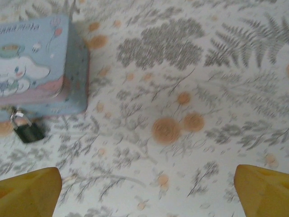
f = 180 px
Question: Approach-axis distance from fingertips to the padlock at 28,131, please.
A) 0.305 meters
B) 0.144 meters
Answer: B) 0.144 meters

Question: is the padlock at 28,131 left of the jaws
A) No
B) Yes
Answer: B) Yes

